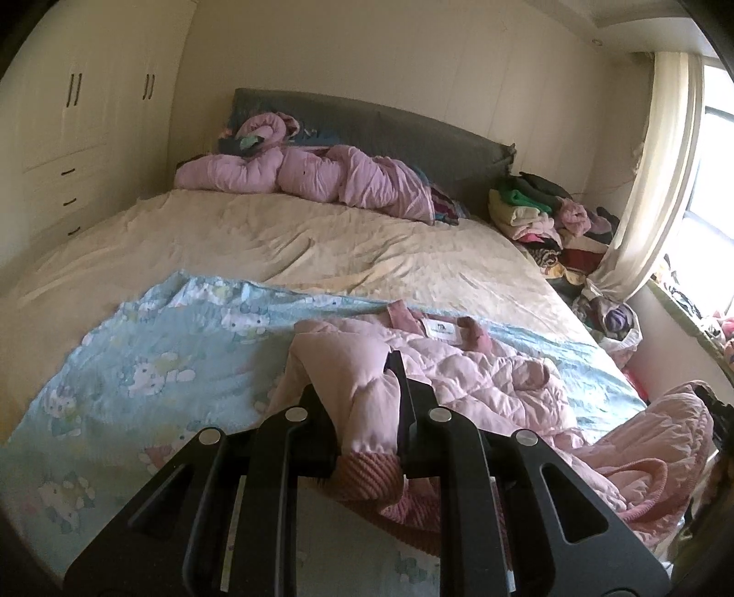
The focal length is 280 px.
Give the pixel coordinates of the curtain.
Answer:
(652, 184)

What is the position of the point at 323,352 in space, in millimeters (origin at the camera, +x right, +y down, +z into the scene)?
(-16, 22, 102)

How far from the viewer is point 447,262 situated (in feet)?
3.33

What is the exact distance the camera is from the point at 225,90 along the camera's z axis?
1661mm

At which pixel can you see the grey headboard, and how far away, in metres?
(413, 138), 1.776 metres

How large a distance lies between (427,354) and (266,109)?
5.233 ft

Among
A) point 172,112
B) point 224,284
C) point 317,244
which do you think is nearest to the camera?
point 224,284

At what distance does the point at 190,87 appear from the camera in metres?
1.60

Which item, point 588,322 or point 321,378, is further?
point 588,322

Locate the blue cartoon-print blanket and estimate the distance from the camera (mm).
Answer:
(152,363), 356 mm

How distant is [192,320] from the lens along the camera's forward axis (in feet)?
1.51

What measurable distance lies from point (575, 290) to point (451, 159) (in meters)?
1.27

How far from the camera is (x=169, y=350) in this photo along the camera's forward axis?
0.39 metres

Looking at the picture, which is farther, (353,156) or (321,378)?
(353,156)

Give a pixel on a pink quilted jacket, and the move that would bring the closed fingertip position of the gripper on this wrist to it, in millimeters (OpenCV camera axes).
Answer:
[486,372], offset (199, 96, 293)

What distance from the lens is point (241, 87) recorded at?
1.66 meters

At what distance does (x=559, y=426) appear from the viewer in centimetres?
37.0

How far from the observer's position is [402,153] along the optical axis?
1799mm

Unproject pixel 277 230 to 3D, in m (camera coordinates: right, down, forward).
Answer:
(-0.309, -0.217, 0.930)

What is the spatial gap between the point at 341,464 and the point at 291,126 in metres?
1.67

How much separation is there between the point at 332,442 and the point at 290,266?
2.249ft
